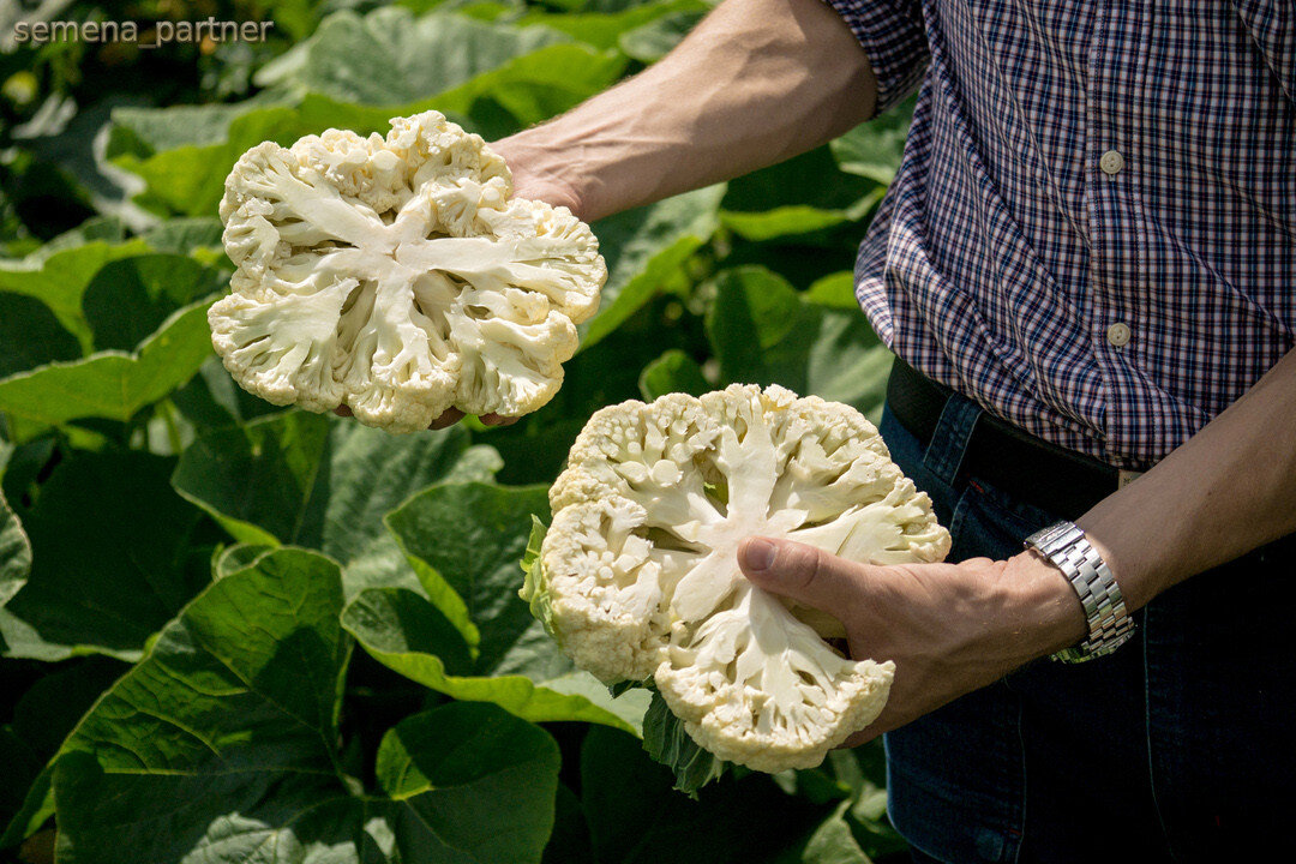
Can the hand, opened 38 centimeters, get around the halved cauliflower at <691, 575>? (yes/no) Answer: yes
Let me know the depth of the jeans belt loop at <952, 437>. Answer: Roughly 84 centimeters.
